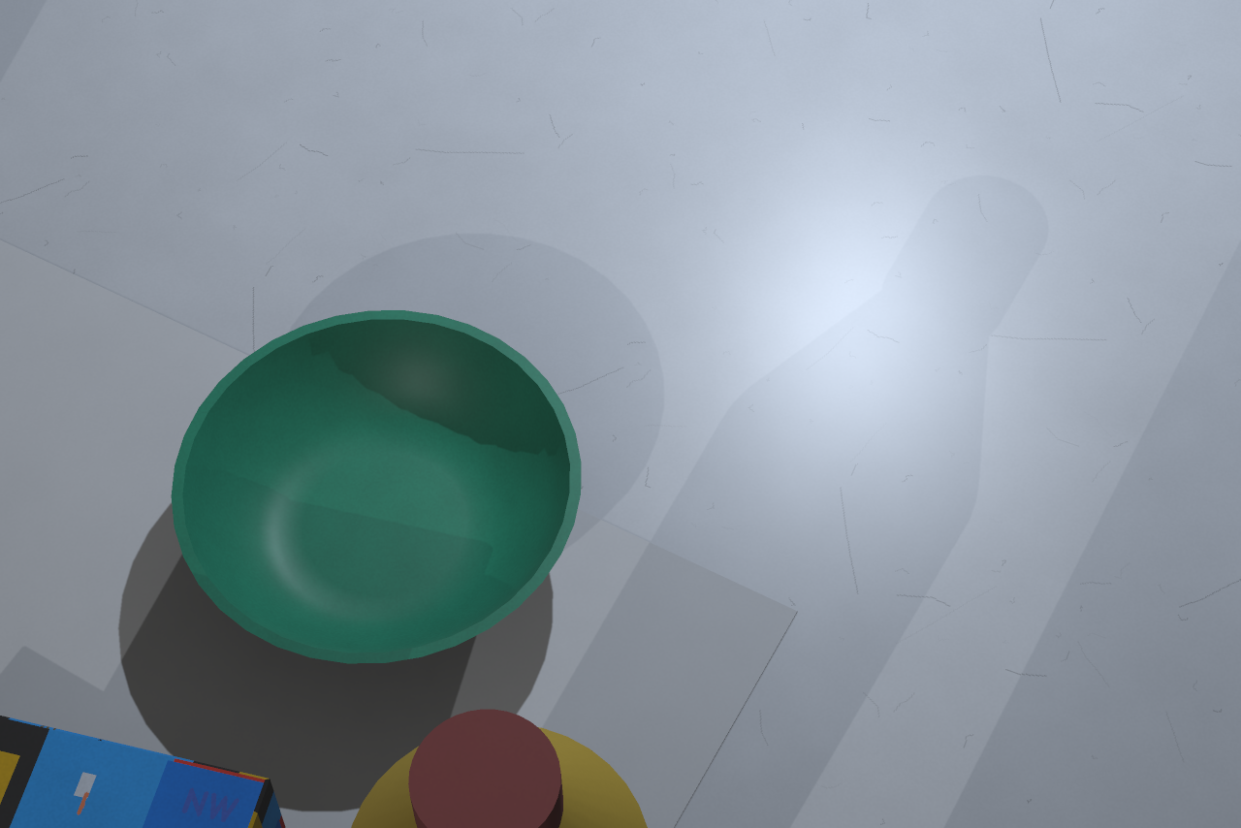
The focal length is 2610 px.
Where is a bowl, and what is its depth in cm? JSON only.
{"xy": [376, 487], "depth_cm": 70.9}
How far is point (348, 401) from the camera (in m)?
0.717
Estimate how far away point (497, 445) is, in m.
0.709
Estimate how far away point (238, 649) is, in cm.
68.8
